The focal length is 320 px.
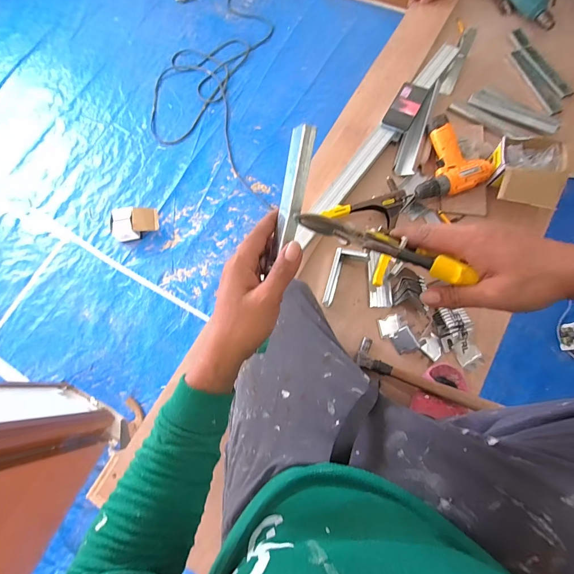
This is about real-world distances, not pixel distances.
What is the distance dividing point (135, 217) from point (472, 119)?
1.44m

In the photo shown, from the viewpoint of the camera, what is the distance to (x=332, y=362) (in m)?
0.48

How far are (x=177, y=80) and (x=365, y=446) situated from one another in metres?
2.23

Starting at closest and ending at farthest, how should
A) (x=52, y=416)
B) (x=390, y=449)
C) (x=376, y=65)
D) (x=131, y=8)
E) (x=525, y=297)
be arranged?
1. (x=525, y=297)
2. (x=390, y=449)
3. (x=376, y=65)
4. (x=52, y=416)
5. (x=131, y=8)

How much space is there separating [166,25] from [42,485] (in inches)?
103.64

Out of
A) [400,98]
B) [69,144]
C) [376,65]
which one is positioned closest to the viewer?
[400,98]

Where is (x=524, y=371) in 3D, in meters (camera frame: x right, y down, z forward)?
(1.049, 0.378, 1.427)

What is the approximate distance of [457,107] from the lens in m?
0.92

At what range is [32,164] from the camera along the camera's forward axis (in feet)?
5.91

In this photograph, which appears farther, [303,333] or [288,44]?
[288,44]

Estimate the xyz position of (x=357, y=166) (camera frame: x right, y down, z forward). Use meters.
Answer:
(0.182, -0.311, 0.830)

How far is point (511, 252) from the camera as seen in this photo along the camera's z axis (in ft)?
0.92

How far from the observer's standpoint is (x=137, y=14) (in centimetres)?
207.8

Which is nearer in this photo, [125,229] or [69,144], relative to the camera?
[125,229]

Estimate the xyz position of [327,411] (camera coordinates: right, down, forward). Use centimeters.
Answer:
(5.6, 17.6, 44.7)

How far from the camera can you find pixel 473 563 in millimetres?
261

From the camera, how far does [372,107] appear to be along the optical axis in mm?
902

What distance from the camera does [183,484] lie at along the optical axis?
29.8 centimetres

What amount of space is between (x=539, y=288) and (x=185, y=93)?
215.7 cm

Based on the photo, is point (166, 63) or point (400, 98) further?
point (166, 63)

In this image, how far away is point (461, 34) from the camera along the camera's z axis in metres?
0.93

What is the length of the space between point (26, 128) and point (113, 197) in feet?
2.46

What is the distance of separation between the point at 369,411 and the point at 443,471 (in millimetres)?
100
